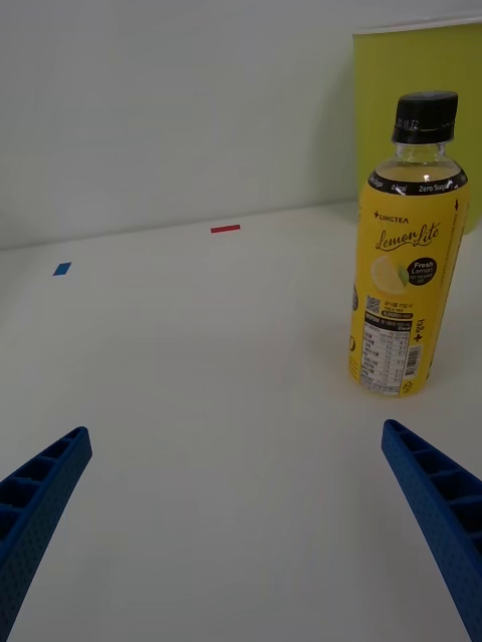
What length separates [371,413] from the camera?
0.987ft

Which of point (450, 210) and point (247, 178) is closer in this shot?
point (450, 210)

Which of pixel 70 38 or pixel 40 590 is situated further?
pixel 70 38

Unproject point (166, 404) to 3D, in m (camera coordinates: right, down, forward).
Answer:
(-0.062, 0.069, 0.334)

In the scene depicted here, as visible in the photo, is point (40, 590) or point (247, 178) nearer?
point (40, 590)

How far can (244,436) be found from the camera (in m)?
0.30

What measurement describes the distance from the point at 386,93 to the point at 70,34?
384mm

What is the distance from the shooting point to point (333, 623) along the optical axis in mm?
200

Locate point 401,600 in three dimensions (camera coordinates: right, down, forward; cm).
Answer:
(8.4, 14.5, 20.4)

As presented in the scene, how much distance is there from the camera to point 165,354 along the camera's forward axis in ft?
1.27

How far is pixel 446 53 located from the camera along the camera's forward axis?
36.8 centimetres

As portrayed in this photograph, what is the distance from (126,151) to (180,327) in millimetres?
307

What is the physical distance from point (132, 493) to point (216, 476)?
60mm

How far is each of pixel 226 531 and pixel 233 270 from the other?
32.4 centimetres

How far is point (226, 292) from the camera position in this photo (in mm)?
463

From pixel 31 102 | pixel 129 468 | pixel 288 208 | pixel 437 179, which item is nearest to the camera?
pixel 437 179

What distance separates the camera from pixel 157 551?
0.24 metres

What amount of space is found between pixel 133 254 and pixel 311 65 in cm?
35.4

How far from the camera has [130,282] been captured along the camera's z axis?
19.99 inches

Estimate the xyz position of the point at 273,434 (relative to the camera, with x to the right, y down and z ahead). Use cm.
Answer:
(2.6, 8.4, 29.7)

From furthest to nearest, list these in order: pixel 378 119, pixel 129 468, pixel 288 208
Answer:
pixel 288 208, pixel 378 119, pixel 129 468

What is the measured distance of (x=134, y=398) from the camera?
344 mm

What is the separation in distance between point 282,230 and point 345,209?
0.12 m
